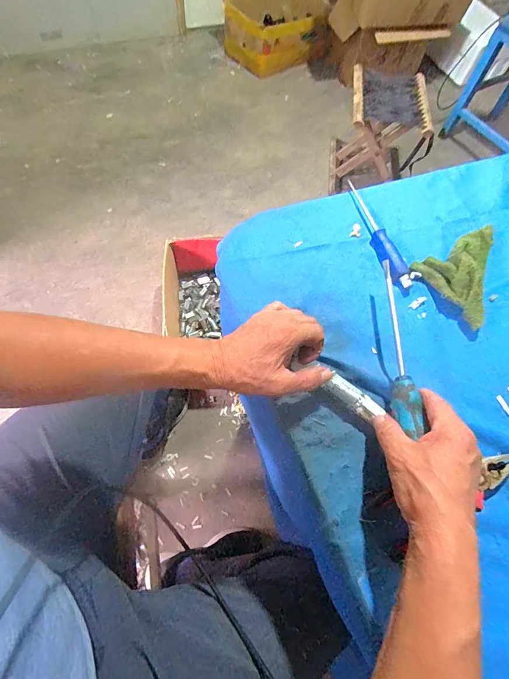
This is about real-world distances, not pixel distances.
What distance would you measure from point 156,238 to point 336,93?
117.6cm

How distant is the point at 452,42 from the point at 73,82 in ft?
5.739

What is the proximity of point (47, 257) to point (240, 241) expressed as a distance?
38.51 inches

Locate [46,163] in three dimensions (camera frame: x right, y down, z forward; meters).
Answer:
(-0.787, -0.665, 1.354)

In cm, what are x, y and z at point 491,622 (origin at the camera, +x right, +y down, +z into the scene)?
(20.4, 24.3, 30.7)

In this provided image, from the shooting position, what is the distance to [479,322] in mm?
427

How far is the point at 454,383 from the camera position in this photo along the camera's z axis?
1.347 ft

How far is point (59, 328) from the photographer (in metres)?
0.308

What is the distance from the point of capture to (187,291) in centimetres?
113.9

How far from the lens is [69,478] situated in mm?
429

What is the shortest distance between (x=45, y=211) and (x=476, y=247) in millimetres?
1333

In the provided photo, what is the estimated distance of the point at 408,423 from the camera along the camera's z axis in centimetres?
33.5

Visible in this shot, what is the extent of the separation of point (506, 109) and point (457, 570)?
86.07 inches

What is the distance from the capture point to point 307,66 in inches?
67.57

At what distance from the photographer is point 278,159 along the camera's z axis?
1476mm

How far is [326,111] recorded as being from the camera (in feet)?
5.314

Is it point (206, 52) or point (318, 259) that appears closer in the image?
point (318, 259)

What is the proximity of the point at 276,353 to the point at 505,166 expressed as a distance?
1.770 ft

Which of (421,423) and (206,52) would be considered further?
(206,52)

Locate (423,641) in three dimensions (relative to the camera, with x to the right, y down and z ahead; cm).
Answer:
(10.6, 18.8, 22.3)

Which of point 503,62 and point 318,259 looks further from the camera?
point 503,62

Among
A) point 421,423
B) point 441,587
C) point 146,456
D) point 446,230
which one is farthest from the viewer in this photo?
point 146,456

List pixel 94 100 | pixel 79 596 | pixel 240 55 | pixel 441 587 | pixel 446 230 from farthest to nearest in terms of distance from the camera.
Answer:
pixel 240 55, pixel 94 100, pixel 446 230, pixel 79 596, pixel 441 587
